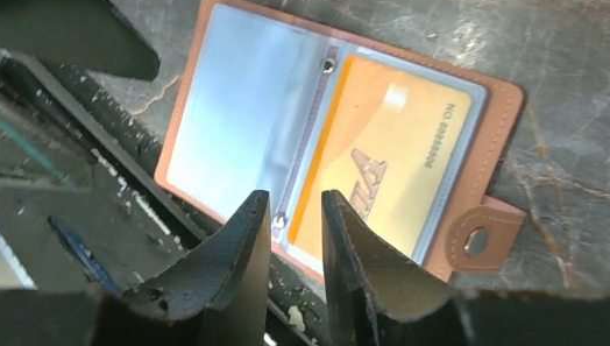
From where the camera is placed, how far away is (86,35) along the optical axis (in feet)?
0.660

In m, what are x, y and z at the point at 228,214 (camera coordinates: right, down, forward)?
(-0.036, 0.020, 0.242)

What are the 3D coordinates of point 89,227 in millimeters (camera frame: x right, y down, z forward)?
(-135, 34, 314)

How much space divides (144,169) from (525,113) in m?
0.207

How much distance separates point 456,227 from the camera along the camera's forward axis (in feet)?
0.596

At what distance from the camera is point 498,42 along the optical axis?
7.03 inches

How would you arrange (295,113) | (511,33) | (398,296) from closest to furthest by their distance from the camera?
(398,296) → (511,33) → (295,113)

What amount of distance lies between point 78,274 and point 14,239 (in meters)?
0.077

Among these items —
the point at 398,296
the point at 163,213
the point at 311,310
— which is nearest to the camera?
the point at 398,296

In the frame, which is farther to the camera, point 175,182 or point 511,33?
point 175,182

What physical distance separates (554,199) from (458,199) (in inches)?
1.26

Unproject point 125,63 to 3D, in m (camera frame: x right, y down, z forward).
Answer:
(-0.076, -0.046, 0.209)

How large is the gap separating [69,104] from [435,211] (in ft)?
0.826

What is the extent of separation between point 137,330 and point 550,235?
16.6cm

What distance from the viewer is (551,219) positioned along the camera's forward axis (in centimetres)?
17.5

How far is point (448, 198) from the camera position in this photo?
7.36 inches

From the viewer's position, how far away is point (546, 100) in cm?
17.2

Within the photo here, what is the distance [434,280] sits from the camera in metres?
0.083

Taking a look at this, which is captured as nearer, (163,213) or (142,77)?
(142,77)

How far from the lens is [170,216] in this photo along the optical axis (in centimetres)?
28.6

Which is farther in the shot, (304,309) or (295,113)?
(304,309)

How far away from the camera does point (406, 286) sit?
0.259ft

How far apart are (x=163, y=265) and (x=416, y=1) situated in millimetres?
192
